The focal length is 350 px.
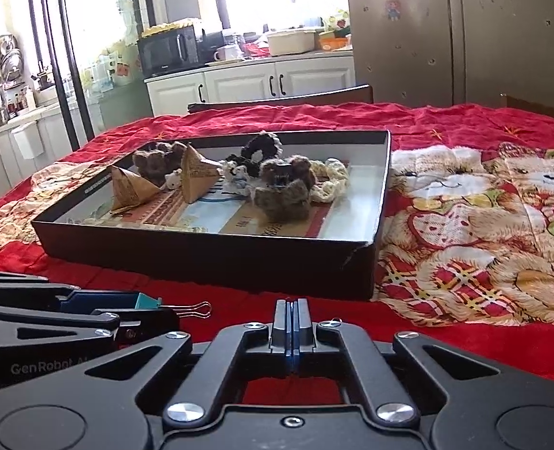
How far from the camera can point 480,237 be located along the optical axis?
0.779 ft

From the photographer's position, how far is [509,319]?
0.166m

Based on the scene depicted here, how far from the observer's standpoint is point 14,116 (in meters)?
2.865

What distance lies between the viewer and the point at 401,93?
4.231ft

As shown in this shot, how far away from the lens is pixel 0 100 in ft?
9.244

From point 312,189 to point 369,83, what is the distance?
1194mm

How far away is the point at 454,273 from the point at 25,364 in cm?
23.3

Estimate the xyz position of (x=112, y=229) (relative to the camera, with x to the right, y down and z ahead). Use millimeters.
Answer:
(-123, 3, 248)

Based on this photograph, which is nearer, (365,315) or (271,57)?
(365,315)

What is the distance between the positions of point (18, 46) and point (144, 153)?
411.5 cm

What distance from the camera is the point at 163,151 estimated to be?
1.331 ft

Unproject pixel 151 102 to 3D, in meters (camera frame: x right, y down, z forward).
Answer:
(-0.824, -0.795, 2.150)

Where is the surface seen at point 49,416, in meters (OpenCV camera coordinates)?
(-0.041, 0.034, 0.047)

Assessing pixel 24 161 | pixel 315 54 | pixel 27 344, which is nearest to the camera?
pixel 27 344

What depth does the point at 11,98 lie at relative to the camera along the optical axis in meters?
2.885

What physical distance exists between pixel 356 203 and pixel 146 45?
220.9 centimetres

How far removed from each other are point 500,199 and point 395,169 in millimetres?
117

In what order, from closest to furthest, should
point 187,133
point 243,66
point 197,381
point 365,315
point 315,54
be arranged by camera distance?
point 197,381 < point 365,315 < point 187,133 < point 315,54 < point 243,66

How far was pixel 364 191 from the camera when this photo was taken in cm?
31.5

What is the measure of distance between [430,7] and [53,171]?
131.5cm

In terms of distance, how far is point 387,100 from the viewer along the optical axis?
1.325 m

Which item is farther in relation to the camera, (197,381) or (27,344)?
(27,344)

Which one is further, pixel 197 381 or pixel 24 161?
pixel 24 161
